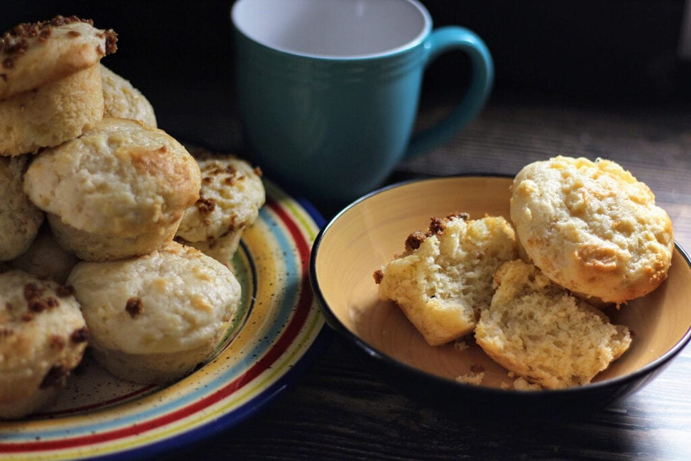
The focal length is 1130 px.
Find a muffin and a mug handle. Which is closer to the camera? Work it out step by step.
Muffin: pixel (115, 189), depth ~ 43.4 cm
Mug handle: pixel (474, 89), depth ~ 60.1 cm
Compare the depths: 43.4 < 60.1
Closer: muffin
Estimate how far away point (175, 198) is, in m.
0.444
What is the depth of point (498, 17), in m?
0.709
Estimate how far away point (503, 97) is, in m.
0.731
